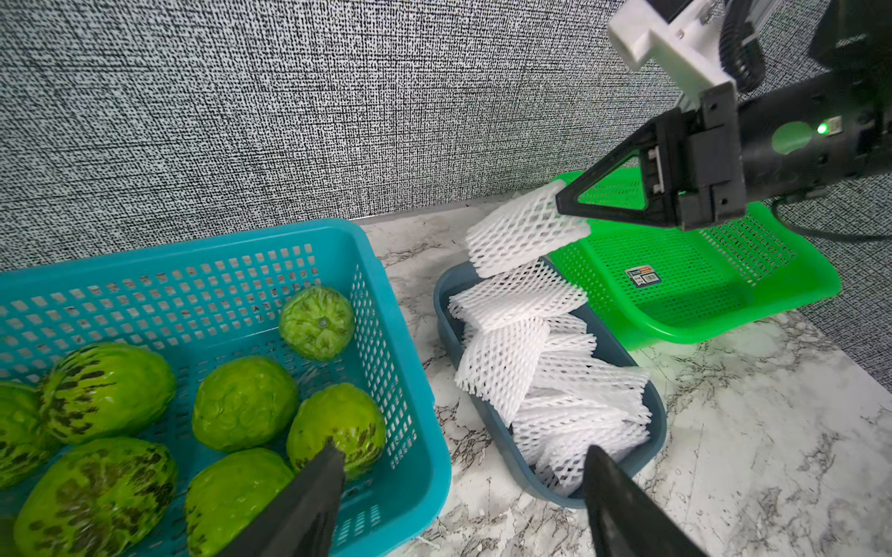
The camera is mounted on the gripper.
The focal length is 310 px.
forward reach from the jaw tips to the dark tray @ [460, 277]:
10.2 inches.
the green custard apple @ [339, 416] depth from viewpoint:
9.0 inches.
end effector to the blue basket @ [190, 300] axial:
7.3 inches.
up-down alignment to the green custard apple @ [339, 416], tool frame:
3.8 inches down.
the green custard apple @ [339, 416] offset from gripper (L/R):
3.4 inches to the left.
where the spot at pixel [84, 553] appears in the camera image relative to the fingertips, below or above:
Below.
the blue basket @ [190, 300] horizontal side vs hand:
Left.
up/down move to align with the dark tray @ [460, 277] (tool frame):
2.6 inches down.
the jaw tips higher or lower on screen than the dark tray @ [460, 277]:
Lower.
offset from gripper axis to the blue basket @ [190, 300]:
9.5 inches to the left and 2.1 inches down.
